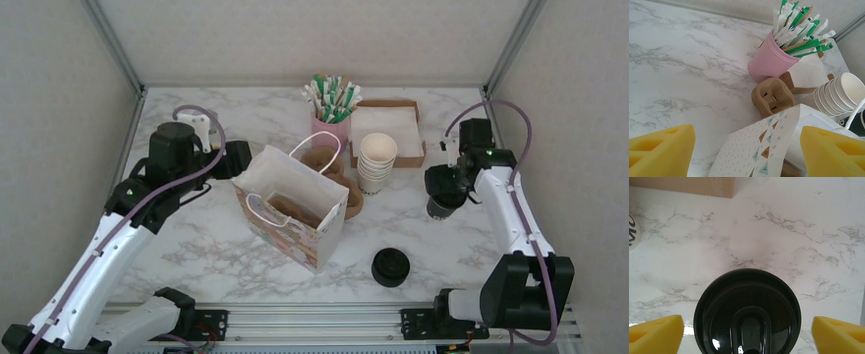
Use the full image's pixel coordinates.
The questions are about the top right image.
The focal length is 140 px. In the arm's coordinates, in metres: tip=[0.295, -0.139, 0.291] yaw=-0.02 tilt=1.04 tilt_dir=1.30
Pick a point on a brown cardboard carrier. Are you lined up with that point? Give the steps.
Brown cardboard carrier: pixel (773, 96)
Spot straight below the gripper: (701, 153)
Offset right in the image ≈ 0.180 m
Offset up in the image ≈ 0.159 m
Image right, in the arm's axes = (cos(yaw), sin(yaw)) = (cos(-0.02), sin(-0.02)) = (1.000, -0.020)
Image up, in the arm's axes = (-sin(yaw), cos(yaw)) = (0.020, 1.000)
Move = offset right * image right + offset up * image up = 0.180 * (1.000, -0.020) + 0.159 * (0.020, 1.000) = (0.183, 0.155) m
Goal = tip + move = (0.295, -0.139) + (0.183, 0.155) = (0.478, 0.016) m
Distance to move = sqrt(0.183^2 + 0.155^2) = 0.240 m
Lined up (within 0.02 m)? 0.240 >= 0.02, so no
